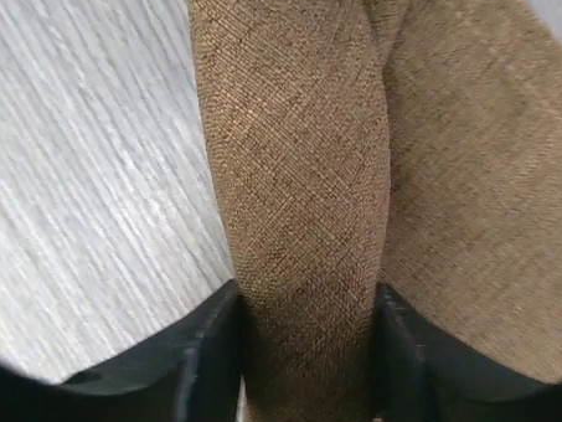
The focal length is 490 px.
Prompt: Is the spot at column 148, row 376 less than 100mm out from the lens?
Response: yep

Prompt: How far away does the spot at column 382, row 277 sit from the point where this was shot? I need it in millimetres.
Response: Approximately 149mm.

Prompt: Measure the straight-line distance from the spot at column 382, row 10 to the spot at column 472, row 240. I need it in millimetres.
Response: About 72mm.

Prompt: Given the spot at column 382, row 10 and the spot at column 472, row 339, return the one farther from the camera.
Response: I think the spot at column 472, row 339.

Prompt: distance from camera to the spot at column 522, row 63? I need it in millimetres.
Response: The depth is 136mm.

